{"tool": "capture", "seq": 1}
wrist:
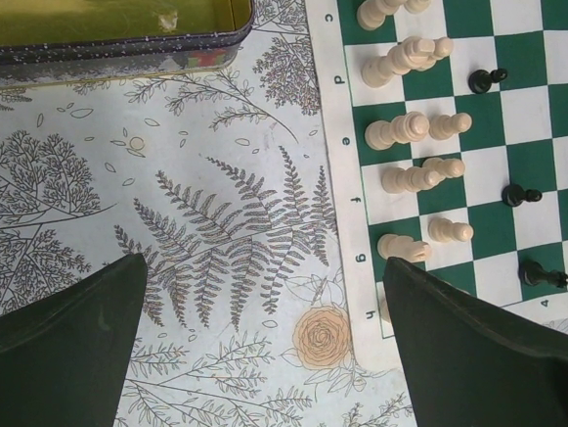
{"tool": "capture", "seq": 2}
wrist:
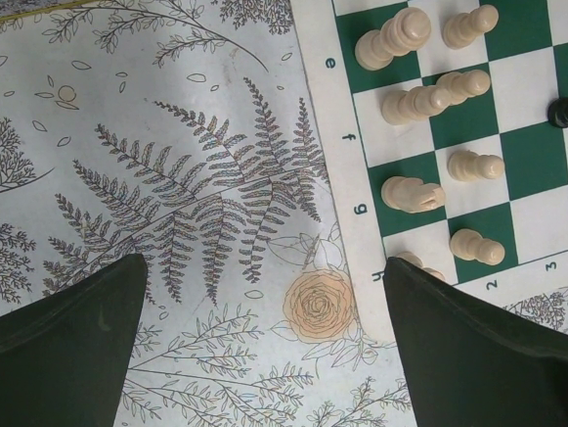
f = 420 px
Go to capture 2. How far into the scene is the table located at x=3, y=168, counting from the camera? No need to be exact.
19 centimeters.
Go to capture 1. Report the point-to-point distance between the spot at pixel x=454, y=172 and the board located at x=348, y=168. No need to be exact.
6 centimeters.
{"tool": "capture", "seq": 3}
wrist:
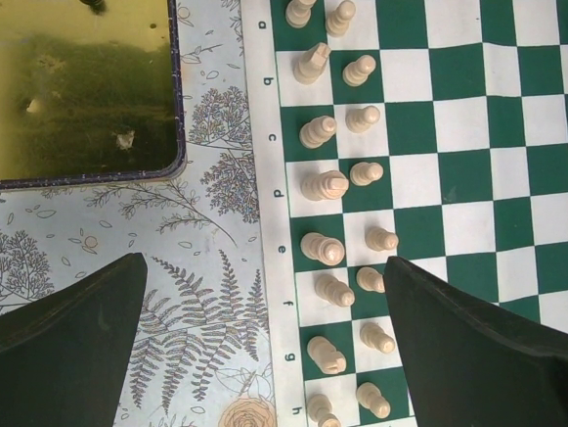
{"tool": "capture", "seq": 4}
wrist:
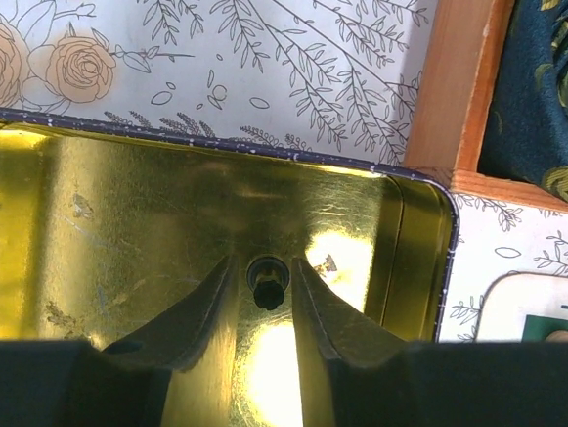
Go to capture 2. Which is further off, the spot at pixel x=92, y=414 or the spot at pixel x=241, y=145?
The spot at pixel x=241, y=145.
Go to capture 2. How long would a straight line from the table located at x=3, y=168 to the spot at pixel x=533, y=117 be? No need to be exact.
26 centimeters.
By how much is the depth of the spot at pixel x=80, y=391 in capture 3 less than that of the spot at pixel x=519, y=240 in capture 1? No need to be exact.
20 centimeters.
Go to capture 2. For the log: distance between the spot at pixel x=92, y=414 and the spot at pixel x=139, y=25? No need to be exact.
16 centimeters.
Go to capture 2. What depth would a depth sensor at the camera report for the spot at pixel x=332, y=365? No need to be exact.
23 centimeters.
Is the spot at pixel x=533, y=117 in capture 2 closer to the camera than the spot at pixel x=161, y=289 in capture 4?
Nope.
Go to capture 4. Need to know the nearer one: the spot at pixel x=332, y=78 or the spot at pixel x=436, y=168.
The spot at pixel x=436, y=168.
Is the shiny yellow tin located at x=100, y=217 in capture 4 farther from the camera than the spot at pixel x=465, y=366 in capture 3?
Yep.
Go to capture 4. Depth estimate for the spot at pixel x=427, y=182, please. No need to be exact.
12 centimeters.
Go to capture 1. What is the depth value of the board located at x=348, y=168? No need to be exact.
26 centimeters.
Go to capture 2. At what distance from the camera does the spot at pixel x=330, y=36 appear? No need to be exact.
20 centimeters.
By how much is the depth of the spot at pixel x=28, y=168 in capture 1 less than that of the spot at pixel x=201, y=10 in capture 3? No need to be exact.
6 centimeters.
